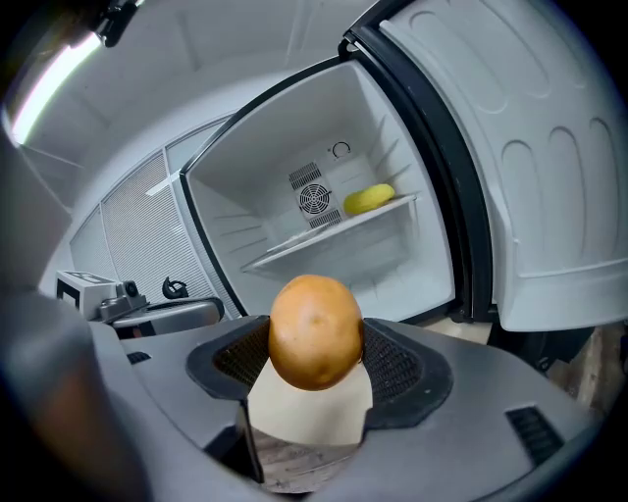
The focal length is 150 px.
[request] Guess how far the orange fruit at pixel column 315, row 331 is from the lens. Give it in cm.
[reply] ~7.6cm.
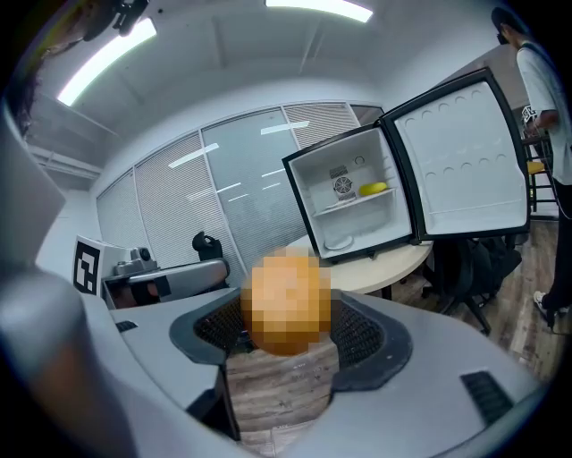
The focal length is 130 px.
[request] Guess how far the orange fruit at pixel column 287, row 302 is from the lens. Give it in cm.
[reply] ~7.5cm.
